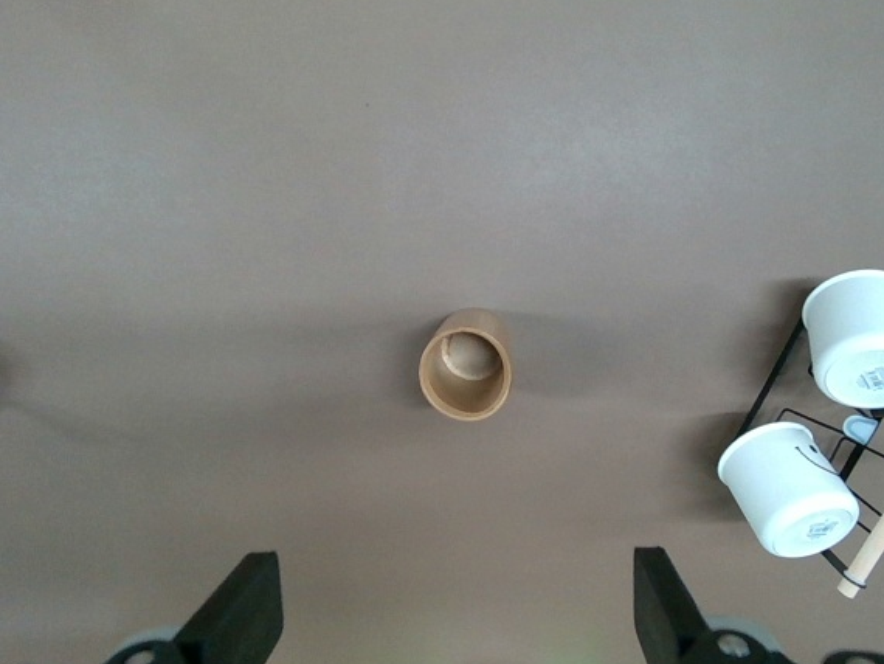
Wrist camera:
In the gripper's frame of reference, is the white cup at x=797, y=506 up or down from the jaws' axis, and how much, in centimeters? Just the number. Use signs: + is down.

11.5

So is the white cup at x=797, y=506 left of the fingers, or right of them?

right

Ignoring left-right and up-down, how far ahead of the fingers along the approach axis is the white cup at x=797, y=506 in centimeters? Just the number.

31.4

